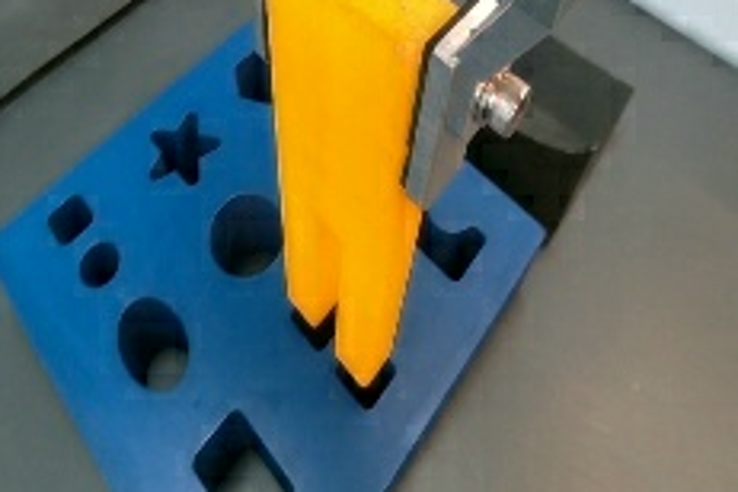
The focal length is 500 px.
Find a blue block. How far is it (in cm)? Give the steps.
Location: (126, 260)
Opposite edges: (33, 204), (416, 442)
Size in the image = √((416 − 33)² + (442 − 204)²) = 451 px
True size ≈ 23.8 cm
Distance = focal length × true size ÷ size in the image = 500 × 23.8 ÷ 451 = 26.4 cm
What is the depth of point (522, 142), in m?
0.304
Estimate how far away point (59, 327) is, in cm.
25.9
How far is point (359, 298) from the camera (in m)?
0.183
